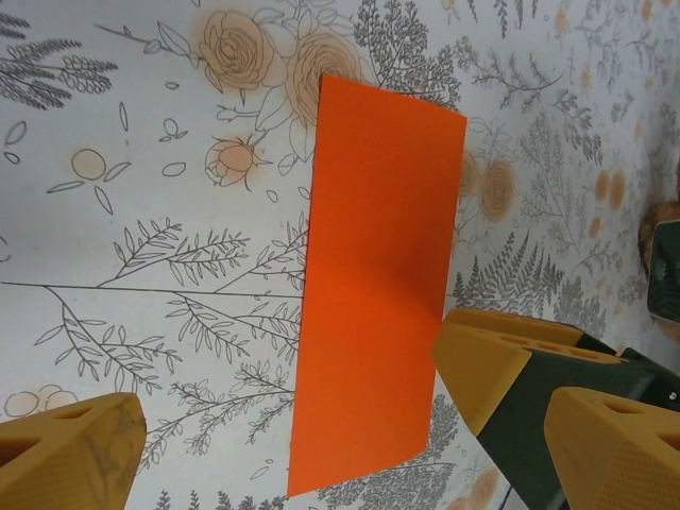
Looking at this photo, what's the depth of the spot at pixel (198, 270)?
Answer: Roughly 15.6 cm.
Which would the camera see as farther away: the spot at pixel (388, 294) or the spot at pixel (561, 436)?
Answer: The spot at pixel (388, 294).
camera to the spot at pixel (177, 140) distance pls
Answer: Roughly 14.3 cm.
